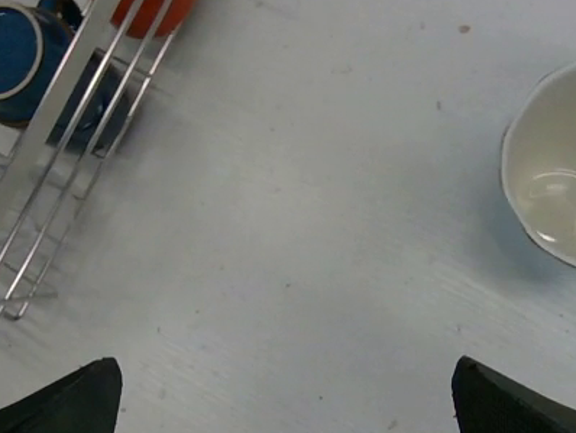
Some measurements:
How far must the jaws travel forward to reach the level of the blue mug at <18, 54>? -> 7.1 inches
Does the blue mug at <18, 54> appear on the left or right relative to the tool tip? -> left
